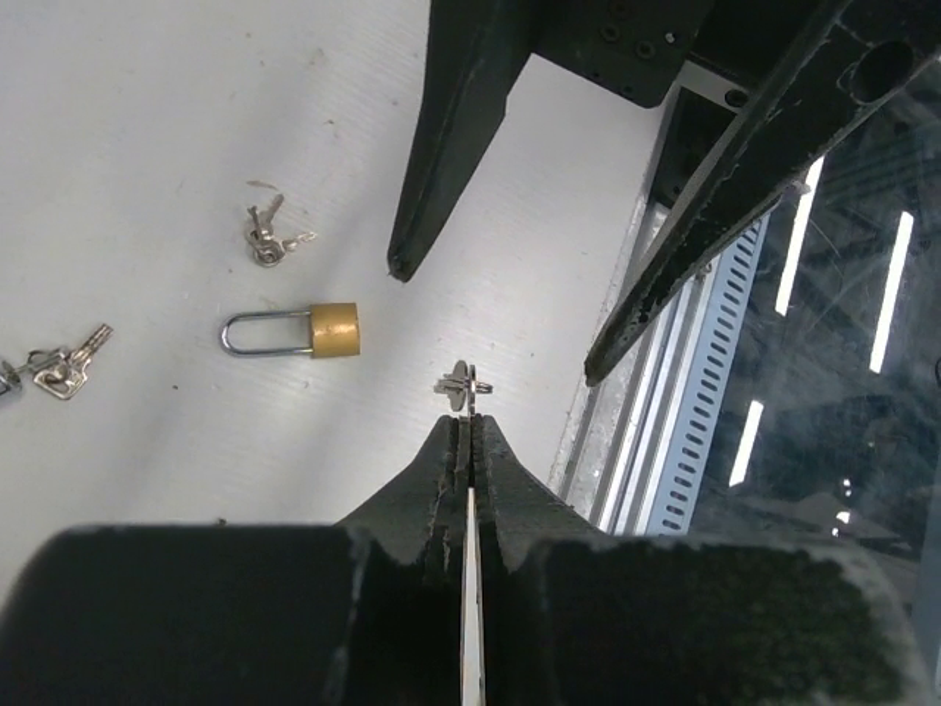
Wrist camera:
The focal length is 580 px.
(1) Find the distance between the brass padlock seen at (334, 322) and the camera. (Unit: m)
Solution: 0.32
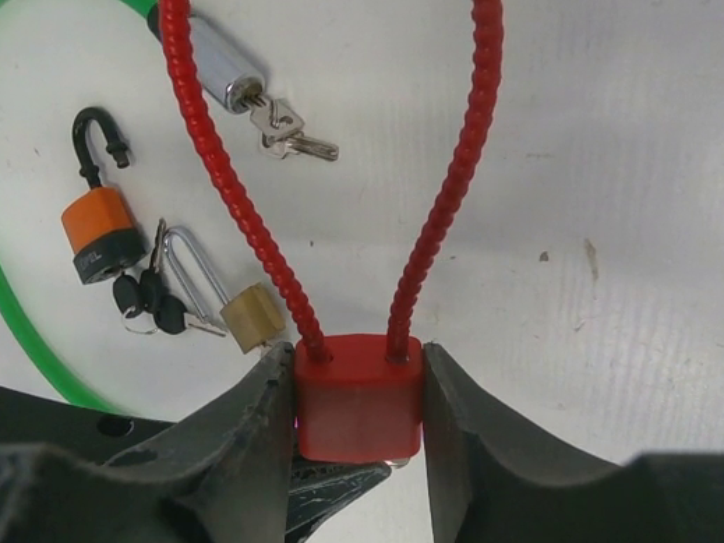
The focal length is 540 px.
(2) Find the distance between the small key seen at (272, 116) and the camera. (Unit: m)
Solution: 0.22
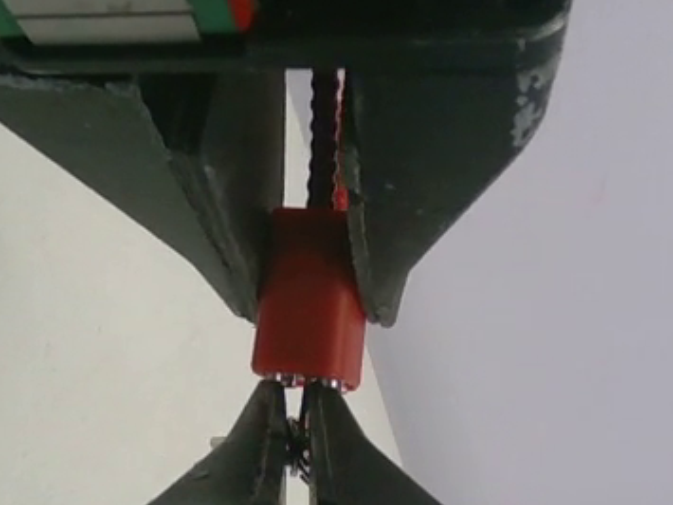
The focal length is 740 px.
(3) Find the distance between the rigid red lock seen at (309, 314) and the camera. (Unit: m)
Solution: 0.13
